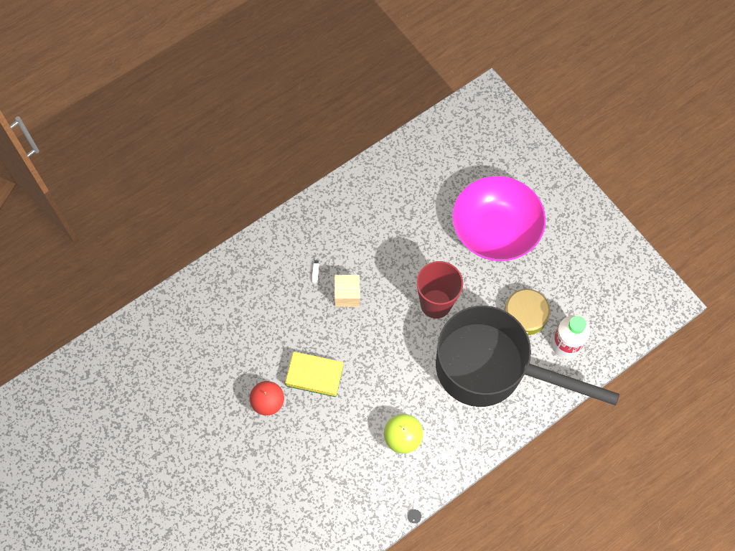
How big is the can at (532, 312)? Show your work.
Real size ~ 8.6 cm
Edges: (513, 292), (545, 325)
Size in pixels = sqrt((545 - 513)**2 + (325 - 292)**2) = 46 px
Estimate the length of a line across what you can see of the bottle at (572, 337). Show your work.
Real size ~ 5.6 cm
Edges: (557, 328), (584, 344)
Size in pixels = sqrt((584 - 557)**2 + (344 - 328)**2) = 31 px
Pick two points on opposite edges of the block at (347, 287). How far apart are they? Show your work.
Real size ~ 5.9 cm
Edges: (347, 275), (347, 305)
Size in pixels = 305 - 275 = 30 px
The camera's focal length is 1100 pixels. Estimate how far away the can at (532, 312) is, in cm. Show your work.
Distance = focal length * real size / size in pixels = 1100 * 8.6 / 46 = 205.7 cm
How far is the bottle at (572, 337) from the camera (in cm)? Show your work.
Distance = focal length * real size / size in pixels = 1100 * 5.6 / 31 = 198.7 cm
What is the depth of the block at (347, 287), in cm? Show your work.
Distance = focal length * real size / size in pixels = 1100 * 5.9 / 30 = 216.3 cm
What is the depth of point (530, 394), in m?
2.06
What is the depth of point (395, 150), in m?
2.25
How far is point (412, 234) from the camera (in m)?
2.18
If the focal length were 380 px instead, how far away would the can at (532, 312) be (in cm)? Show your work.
Distance = focal length * real size / size in pixels = 380 * 8.6 / 46 = 71.0 cm
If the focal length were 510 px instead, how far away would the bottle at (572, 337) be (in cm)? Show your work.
Distance = focal length * real size / size in pixels = 510 * 5.6 / 31 = 92.1 cm
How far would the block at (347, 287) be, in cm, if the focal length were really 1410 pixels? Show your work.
Distance = focal length * real size / size in pixels = 1410 * 5.9 / 30 = 277.3 cm
